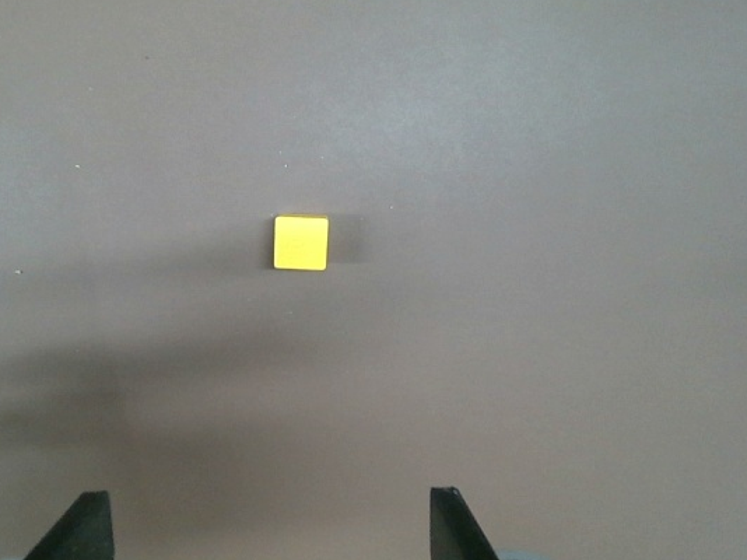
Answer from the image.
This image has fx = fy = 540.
Using the camera on the wrist, should the hand be nudged up or down to point right at the yellow block at <300, 242>? For the fingers to point right at the yellow block at <300, 242>, the wrist-cam view says move up.
Give the horizontal offset in the image from the fingertips to the yellow block at <300, 242>. Seen from the wrist camera, the yellow block at <300, 242> is offset from the fingertips by 0.8 centimeters right.
From the fingertips, how far forward (along the gripper axis) is the yellow block at <300, 242>? The along-axis distance from the fingertips to the yellow block at <300, 242> works out to 36.7 centimeters.
